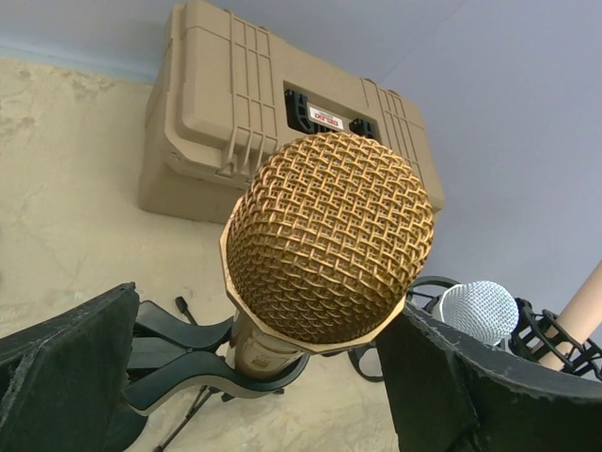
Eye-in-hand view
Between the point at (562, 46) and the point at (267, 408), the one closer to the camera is the point at (267, 408).
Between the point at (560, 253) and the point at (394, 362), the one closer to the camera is the point at (394, 362).
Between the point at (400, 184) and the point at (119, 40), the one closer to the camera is the point at (400, 184).
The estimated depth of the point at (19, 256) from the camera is 0.449 m.
